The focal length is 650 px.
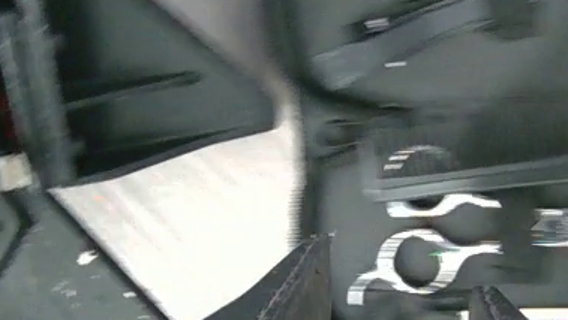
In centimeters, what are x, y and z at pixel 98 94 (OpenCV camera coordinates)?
(-5.2, -1.8, 20.2)

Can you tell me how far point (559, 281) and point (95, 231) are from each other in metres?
0.21

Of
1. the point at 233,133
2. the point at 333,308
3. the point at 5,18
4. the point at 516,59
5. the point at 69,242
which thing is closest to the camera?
the point at 5,18

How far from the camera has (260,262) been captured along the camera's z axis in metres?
0.28

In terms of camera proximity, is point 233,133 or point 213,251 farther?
point 213,251

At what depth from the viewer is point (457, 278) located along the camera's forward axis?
0.23 metres

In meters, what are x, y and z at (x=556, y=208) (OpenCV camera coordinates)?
(0.094, 0.016, 0.212)

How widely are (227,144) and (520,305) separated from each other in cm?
13.5

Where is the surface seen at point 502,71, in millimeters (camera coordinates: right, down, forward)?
(75, -31, 216)

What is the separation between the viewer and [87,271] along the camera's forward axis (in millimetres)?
331

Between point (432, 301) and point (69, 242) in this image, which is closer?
point (432, 301)

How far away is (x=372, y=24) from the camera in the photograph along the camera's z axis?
0.24 m

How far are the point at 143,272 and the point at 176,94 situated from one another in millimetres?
122

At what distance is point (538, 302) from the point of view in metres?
0.22

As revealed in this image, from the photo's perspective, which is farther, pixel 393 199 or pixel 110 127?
pixel 393 199

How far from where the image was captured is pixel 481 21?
218mm

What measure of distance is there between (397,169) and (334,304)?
6.3 centimetres

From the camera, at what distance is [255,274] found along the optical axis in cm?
28.1

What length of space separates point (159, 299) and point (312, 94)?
0.413 feet

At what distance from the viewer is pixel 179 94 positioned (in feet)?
0.73

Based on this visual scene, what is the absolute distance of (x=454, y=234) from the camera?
232mm

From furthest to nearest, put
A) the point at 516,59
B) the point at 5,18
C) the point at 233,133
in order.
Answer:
the point at 233,133 > the point at 516,59 > the point at 5,18

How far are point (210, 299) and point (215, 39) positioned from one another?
11.3cm
